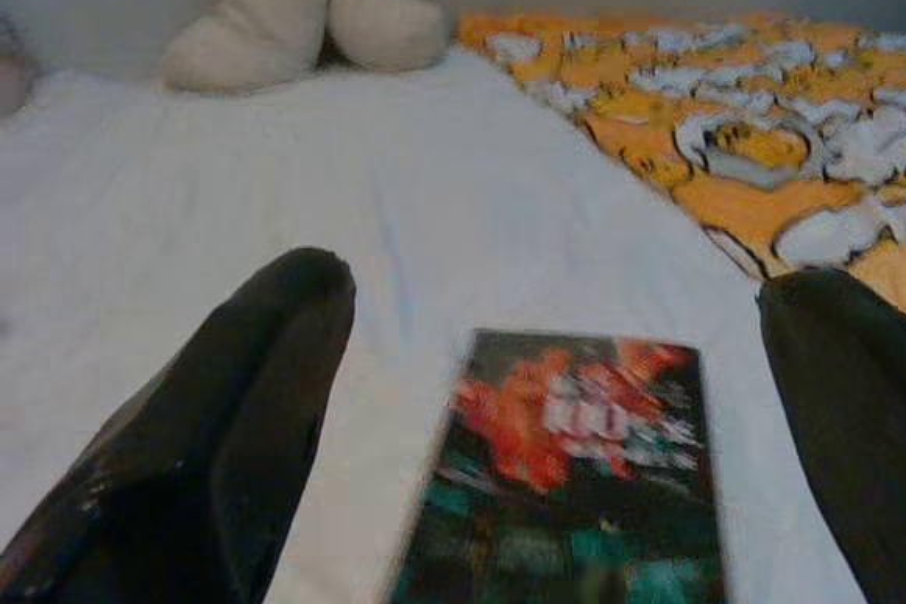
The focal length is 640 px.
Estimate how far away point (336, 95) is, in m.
0.925
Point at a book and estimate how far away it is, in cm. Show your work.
Location: (569, 467)
Edges: (435, 468), (710, 468)
Apparent size = 710 - 435 = 275 px
Real size ≈ 13.4 cm
Depth = focal length * real size / apparent size = 640 * 13.4 / 275 = 31.2 cm
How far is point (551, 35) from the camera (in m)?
1.172
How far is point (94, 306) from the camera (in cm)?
46.2
